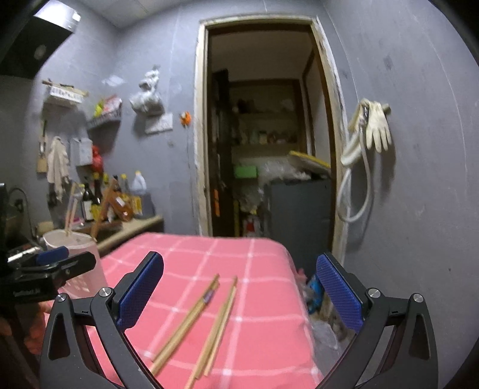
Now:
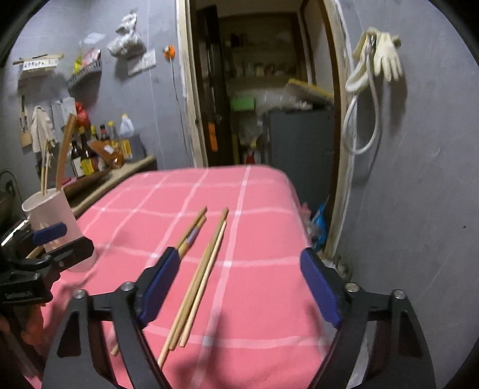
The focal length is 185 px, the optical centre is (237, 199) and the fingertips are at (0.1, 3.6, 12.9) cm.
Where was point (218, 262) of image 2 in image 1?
[231, 317]
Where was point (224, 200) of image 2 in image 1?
[233, 269]
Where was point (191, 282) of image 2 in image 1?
[210, 331]
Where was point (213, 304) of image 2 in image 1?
[230, 347]
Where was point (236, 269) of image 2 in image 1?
[246, 322]
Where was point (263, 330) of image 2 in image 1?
[269, 364]
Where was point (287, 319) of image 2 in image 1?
[288, 356]
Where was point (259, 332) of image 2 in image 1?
[266, 365]
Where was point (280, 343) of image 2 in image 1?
[283, 371]
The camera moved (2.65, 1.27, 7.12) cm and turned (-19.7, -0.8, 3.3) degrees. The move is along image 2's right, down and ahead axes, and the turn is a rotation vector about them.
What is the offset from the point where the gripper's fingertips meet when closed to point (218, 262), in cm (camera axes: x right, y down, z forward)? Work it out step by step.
Match in image 1: (231, 317)
Lens distortion: too large to triangulate
Depth: about 21.9 cm
Right of the camera: about -2.4 cm
Down from the camera: about 7.7 cm
Offset = (right, down, depth) - fingertips = (-2.4, 7.7, 21.9) - (0.1, 3.6, 12.9) = (-2.5, 4.1, 9.0) cm
Between the fingers? no
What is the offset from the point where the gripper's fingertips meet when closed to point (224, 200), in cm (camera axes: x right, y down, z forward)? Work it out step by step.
Match in image 1: (233, 269)
Lens distortion: small
Without the rotation = (233, 269) rotated by (19.7, 0.8, -3.3) degrees = (238, 202)
Disparity in x = 238 - 224 = 14 px
Pixels from centre = 238 - 237 = 1 px
Depth = (focal length * move right - pixels from centre * move ahead) / disparity = (185 * 2.65 - 1 * 7.12) / 14 = (490.25 - 7.12) / 14 = 483.13 / 14 = 34.5 cm
Right of the camera: about -2.4 cm
Down from the camera: about 0.0 cm
Offset = (right, down, depth) - fingertips = (-2.4, 0.0, 34.5) - (0.1, 3.6, 12.9) = (-2.5, -3.6, 21.6) cm
Between the fingers? no
